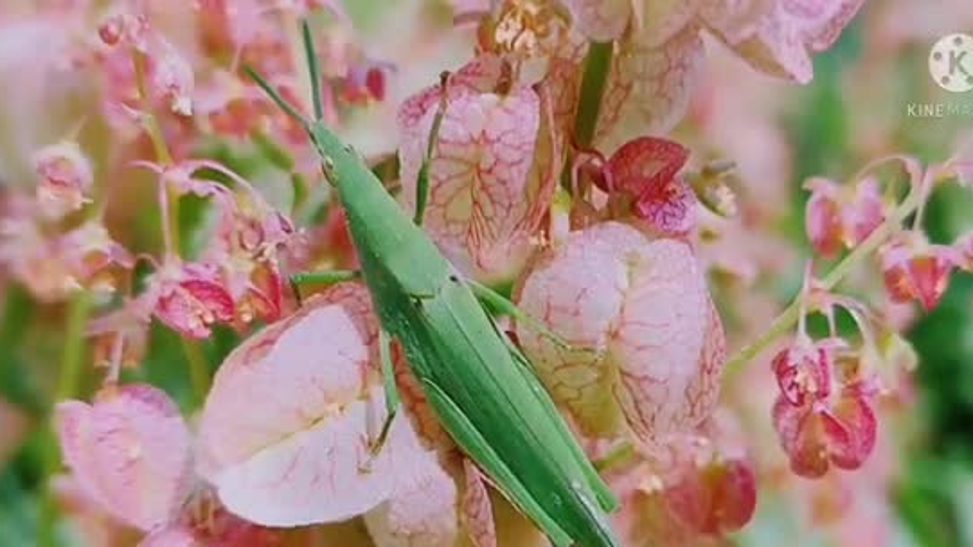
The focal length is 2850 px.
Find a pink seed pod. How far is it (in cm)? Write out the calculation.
Position in the image: (306, 420)
Edges: (277, 526), (344, 285)
Span in pixels = sqrt((344 - 277)**2 + (526 - 285)**2) = 250 px
Physical span ~ 1.5 cm
Depth = focal length * physical span / span in pixels = 2850 * 1.5 / 250 = 17.1 cm
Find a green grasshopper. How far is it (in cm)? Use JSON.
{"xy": [468, 360], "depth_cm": 17.0}
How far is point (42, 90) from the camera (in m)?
0.190
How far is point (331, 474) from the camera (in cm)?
17.0
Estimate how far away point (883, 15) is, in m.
0.217
